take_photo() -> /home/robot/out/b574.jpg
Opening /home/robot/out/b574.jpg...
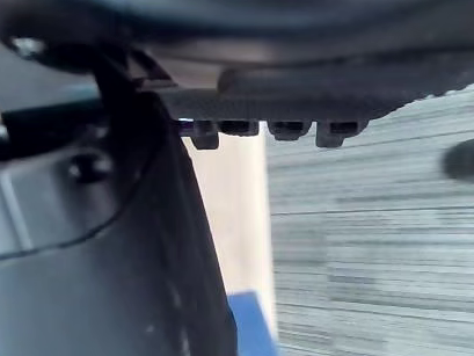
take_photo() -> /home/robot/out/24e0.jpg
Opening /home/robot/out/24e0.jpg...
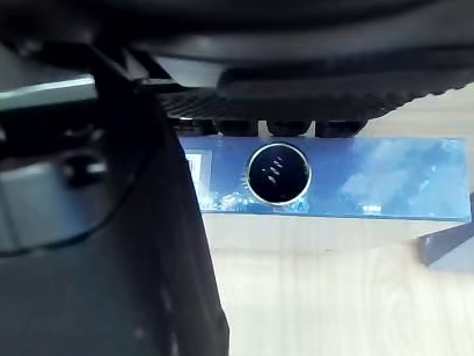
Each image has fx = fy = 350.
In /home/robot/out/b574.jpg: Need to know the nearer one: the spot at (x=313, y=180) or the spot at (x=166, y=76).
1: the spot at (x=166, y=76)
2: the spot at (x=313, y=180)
1

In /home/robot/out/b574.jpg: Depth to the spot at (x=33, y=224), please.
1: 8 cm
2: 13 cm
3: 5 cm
3

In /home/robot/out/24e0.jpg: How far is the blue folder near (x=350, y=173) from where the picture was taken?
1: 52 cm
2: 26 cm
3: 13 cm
3

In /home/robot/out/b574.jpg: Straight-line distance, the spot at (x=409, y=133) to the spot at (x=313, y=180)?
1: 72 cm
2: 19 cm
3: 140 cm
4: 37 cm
2

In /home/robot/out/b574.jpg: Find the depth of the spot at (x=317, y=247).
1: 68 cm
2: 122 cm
1

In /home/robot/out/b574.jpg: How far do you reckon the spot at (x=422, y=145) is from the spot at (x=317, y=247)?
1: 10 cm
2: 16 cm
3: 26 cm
3

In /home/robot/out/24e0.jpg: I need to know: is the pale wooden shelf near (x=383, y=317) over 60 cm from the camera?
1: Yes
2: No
2

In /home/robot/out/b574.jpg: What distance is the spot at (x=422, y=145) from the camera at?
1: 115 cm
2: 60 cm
2

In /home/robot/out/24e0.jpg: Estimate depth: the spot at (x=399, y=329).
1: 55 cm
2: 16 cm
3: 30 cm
3

